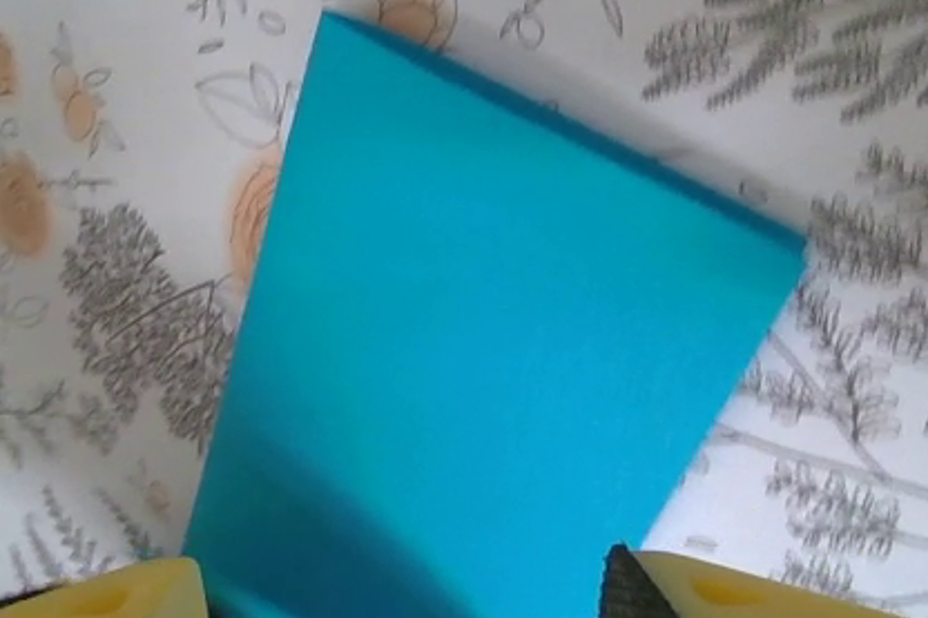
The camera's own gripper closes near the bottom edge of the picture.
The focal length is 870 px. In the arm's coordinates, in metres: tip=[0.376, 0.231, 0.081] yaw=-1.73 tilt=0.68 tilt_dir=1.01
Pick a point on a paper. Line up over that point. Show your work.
Paper: pixel (482, 396)
Where the gripper would land: (637, 412)
Gap right in the picture ≈ -0.029 m
Gap up in the picture ≈ -0.003 m
Picture right, in the arm's axes = (cos(yaw), sin(yaw)) = (cos(-1.73), sin(-1.73)) = (-0.159, -0.987)
Picture up, in the arm's axes = (-sin(yaw), cos(yaw)) = (0.987, -0.159)
Move = gap right × picture right + gap up × picture up = -0.029 × (-0.159, -0.987) + (-0.003) × (0.987, -0.159) = (0.002, 0.029) m
New position = tip + move = (0.376, 0.231) + (0.002, 0.029) = (0.378, 0.260) m
Distance to move = √(0.002² + 0.029²) = 0.029 m
Lined up before moving (within 0.02 m)? 0.029 ≥ 0.02, so no
